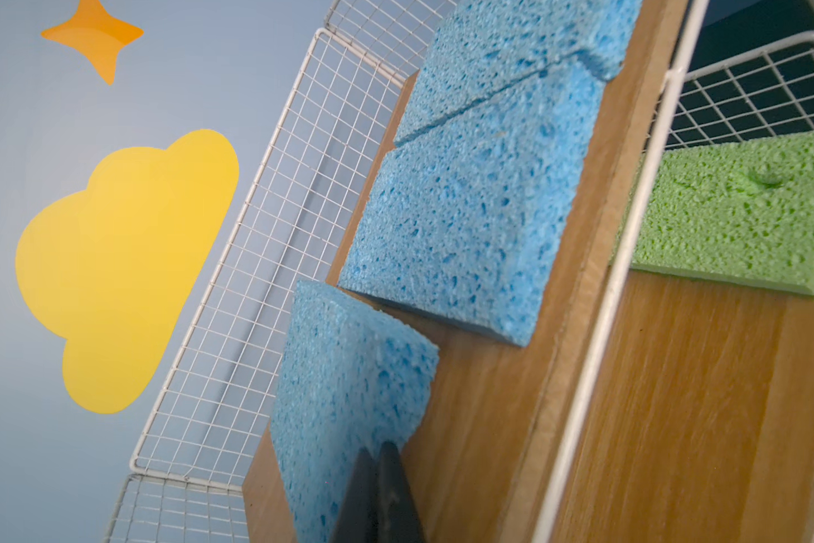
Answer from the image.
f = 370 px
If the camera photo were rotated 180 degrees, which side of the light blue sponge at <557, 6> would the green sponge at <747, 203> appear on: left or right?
Left.
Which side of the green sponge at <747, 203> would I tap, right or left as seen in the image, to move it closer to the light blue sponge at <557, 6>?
Right.
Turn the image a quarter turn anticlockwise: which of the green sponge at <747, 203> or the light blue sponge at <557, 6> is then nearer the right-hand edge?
The green sponge.
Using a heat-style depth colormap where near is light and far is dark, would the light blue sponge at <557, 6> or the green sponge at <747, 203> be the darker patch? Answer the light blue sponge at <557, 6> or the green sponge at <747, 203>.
The green sponge.
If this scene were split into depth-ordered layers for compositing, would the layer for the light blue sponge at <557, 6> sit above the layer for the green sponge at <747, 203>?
Yes.
